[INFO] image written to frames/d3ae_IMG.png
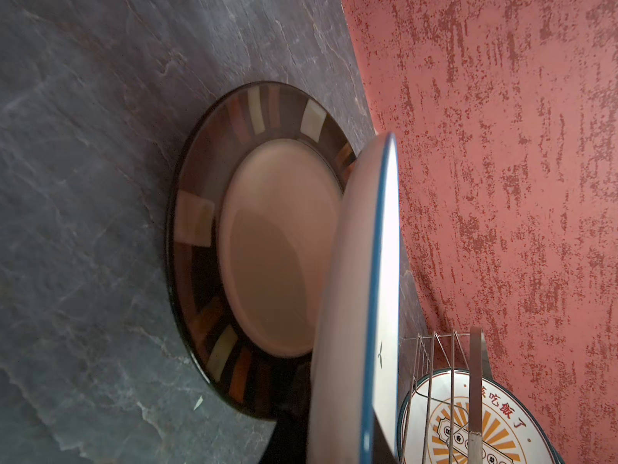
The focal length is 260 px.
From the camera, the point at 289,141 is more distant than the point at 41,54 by 0.09 m.
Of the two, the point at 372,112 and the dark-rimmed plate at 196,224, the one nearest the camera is the dark-rimmed plate at 196,224.
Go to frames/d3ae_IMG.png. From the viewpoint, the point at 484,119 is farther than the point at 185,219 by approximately 0.21 m.
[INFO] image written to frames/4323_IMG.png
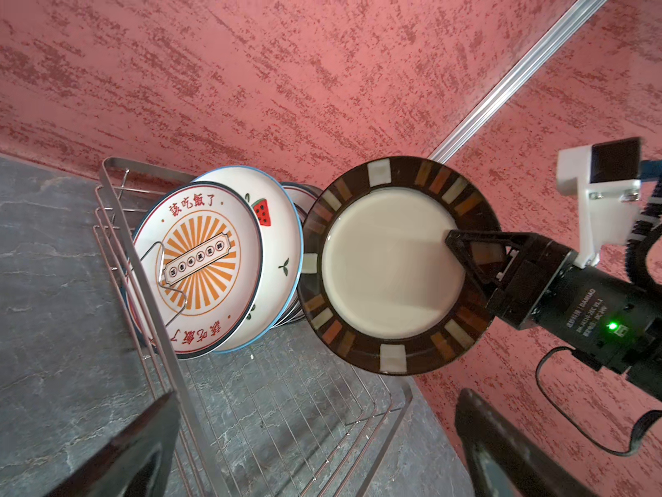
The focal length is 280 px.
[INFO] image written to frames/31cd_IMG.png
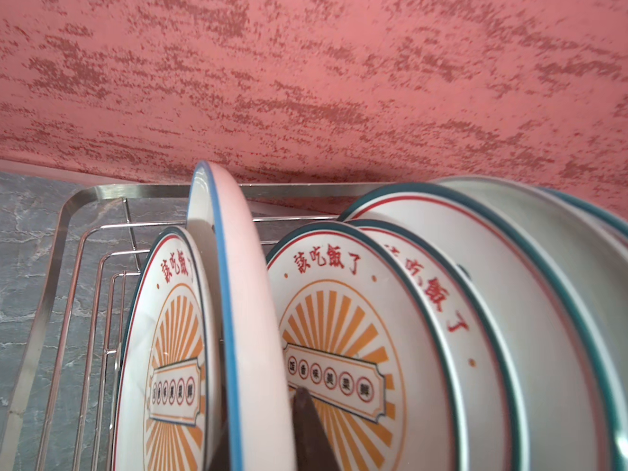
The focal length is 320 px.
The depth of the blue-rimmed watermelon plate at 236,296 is 0.08 m.
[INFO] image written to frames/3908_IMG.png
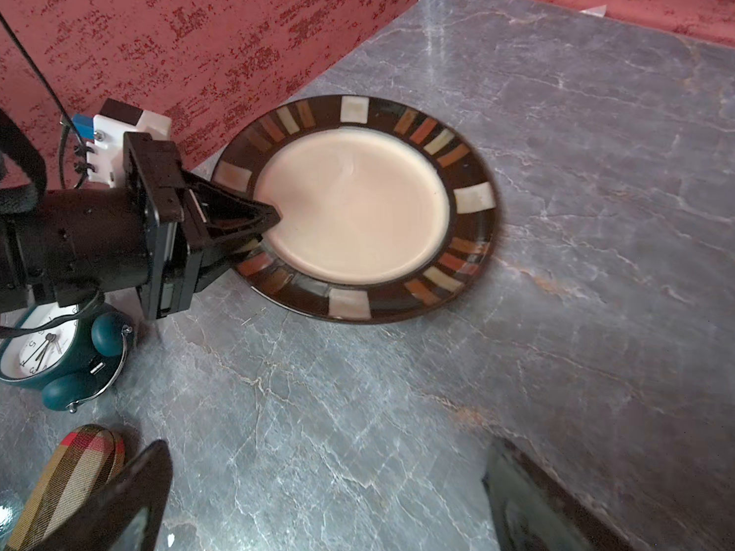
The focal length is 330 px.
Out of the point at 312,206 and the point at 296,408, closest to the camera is the point at 296,408.
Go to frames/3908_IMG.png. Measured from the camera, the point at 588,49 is 0.35 m away.
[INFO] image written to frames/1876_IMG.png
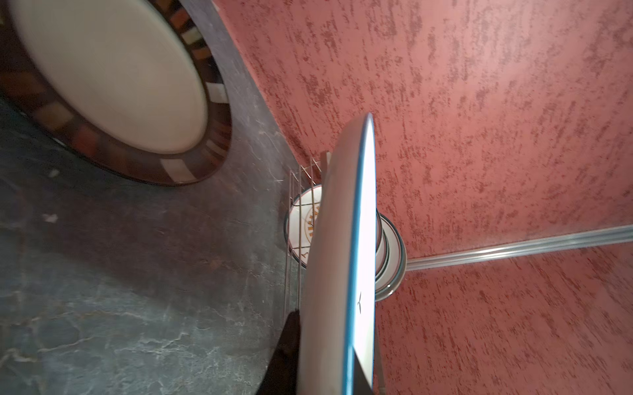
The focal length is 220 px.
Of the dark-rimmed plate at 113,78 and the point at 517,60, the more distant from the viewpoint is the point at 517,60.
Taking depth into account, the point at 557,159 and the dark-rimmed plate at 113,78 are 0.87 m apart.
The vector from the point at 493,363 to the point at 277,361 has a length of 0.94 m.
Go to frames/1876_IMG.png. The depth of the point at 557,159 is 0.56 m.
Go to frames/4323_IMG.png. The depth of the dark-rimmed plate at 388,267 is 0.33 m.
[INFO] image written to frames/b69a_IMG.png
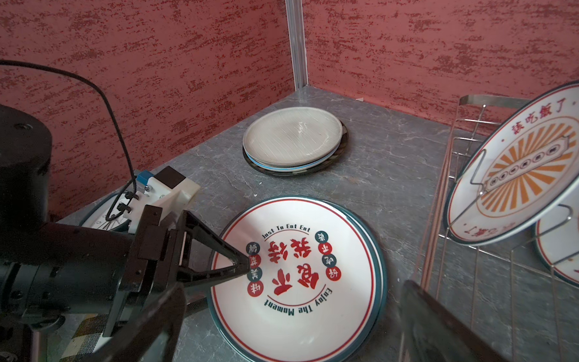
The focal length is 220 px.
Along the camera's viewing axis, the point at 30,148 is 0.12 m out.
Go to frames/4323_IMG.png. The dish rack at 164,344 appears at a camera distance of 0.22 m.
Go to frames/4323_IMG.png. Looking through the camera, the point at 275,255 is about 0.31 m away.
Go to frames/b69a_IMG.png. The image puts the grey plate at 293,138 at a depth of 0.46 m.
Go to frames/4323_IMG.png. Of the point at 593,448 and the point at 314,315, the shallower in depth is the point at 314,315.
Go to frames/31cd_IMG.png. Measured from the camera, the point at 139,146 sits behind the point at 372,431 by 0.16 m.
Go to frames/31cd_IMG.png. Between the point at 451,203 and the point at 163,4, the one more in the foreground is the point at 451,203.
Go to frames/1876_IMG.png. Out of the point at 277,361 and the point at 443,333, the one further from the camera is the point at 443,333.
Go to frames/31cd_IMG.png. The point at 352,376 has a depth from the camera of 0.18 m.
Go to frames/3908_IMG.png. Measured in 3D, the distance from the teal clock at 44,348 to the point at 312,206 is 0.26 m.
